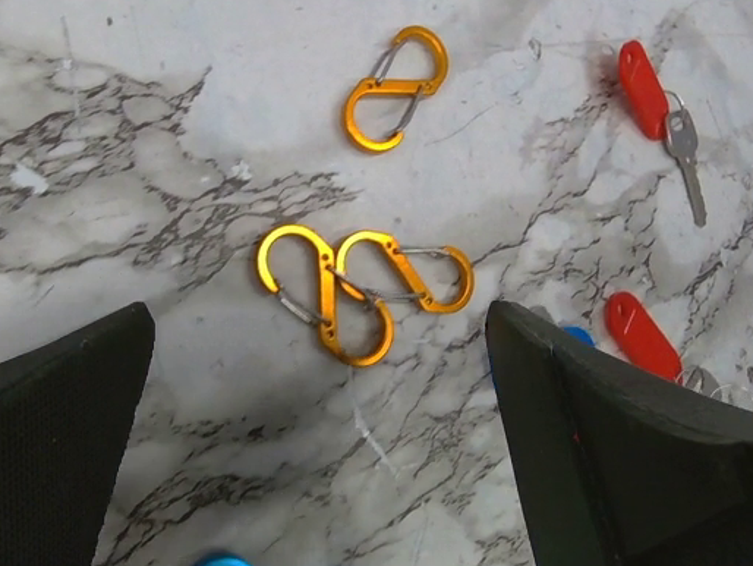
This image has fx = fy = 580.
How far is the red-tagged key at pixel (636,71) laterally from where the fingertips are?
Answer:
Right 12.6 centimetres
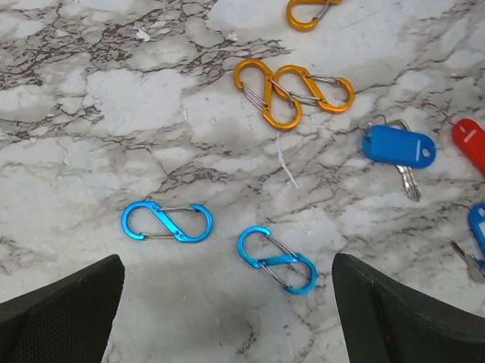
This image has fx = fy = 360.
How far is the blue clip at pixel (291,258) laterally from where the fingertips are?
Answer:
Right 3.4 centimetres
